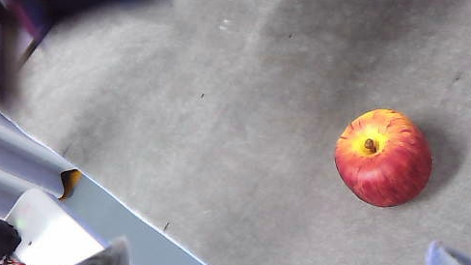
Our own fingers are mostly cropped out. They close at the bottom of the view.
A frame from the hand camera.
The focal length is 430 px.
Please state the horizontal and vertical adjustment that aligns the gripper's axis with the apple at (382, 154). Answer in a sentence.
In the end effector's frame, pointing the fingers straight at the apple at (382, 154) calls for a shift of 7.3 centimetres right and 3.1 centimetres down.
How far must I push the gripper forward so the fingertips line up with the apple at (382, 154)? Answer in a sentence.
The apple at (382, 154) lies ahead of the gripper tips, along the gripper axis, by 18.2 centimetres.
